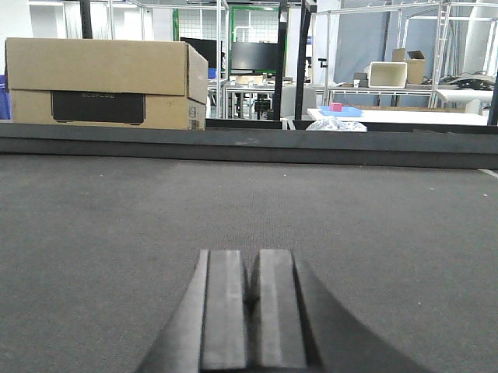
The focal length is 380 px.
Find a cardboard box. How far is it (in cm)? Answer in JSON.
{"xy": [78, 81], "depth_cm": 97.1}
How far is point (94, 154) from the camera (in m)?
0.994
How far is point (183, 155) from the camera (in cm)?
97.6
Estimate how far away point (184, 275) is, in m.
0.450
